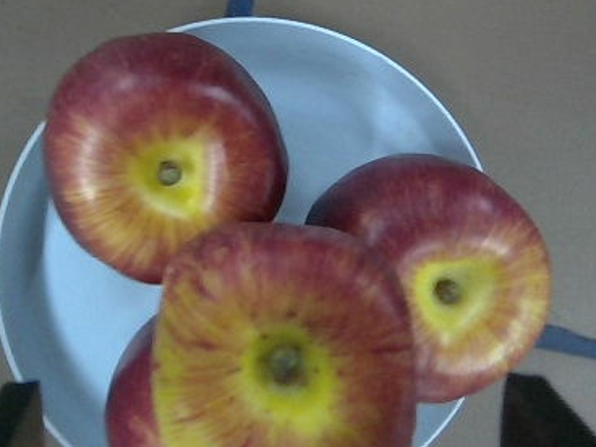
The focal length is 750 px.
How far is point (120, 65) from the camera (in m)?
0.212
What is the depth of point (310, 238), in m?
0.169
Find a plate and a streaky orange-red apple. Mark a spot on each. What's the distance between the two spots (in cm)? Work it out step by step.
Plate: at (347, 104), depth ≈ 28.0 cm
Streaky orange-red apple: at (282, 374), depth ≈ 16.1 cm
Offset across the image ≈ 7.1 cm
Depth offset = 28.0 - 16.1 = 11.9 cm
Distance = √(offset across the image² + depth offset²) = √(7.1² + 11.9²) = 13.9 cm
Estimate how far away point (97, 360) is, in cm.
27.8
